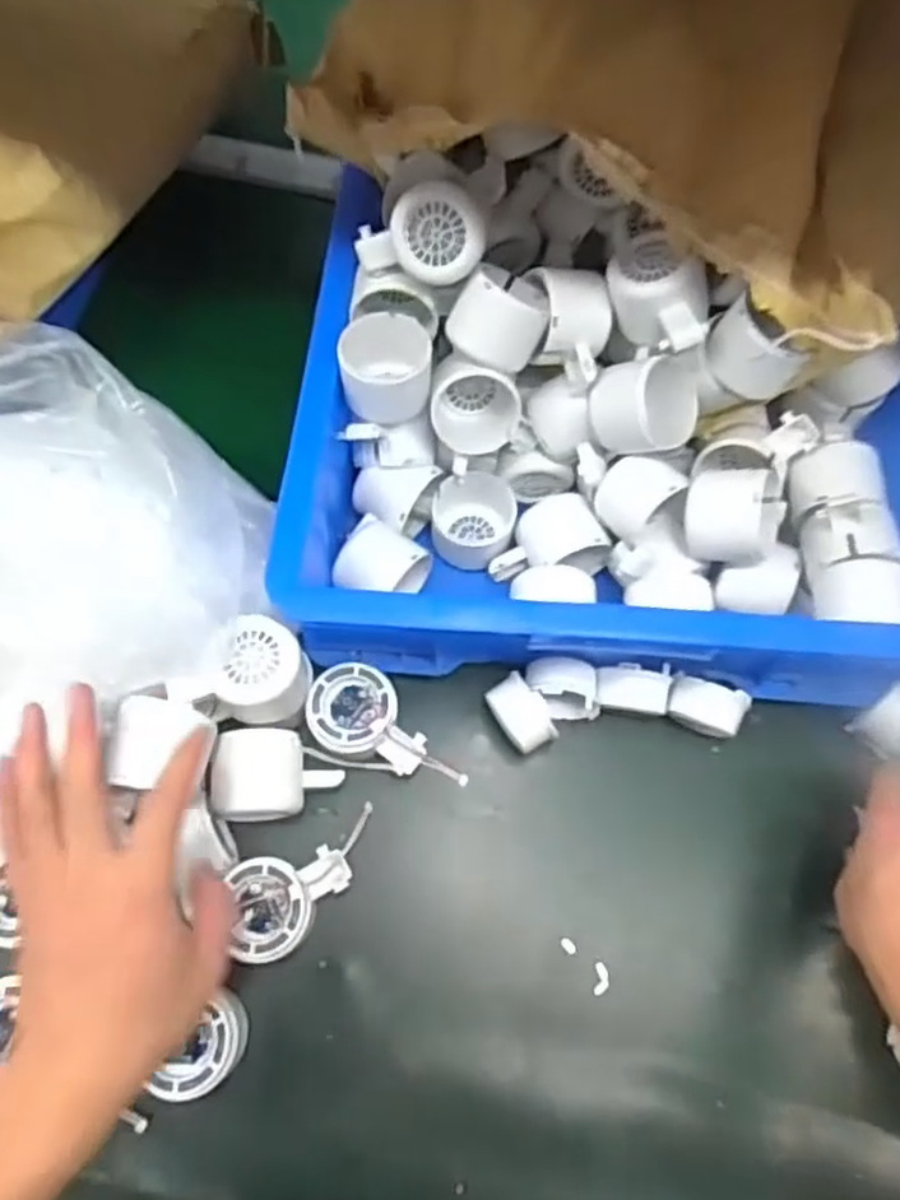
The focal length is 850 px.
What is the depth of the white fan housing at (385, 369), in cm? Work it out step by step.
Endpoints: (384, 312), (384, 426)
Actual size: about 7.5 cm
Size in the image = 426 - 312 = 114 px
Distance from the camera = focal length * actual size / size in the image = 850 * 7.5 / 114 = 55.9 cm
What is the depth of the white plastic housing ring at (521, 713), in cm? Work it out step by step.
Endpoints: (500, 682), (545, 744)
Actual size: about 5.1 cm
Size in the image = sqrt((545 - 500)^2 + (744 - 682)^2) = 77 px
Distance from the camera = focal length * actual size / size in the image = 850 * 5.1 / 77 = 56.3 cm
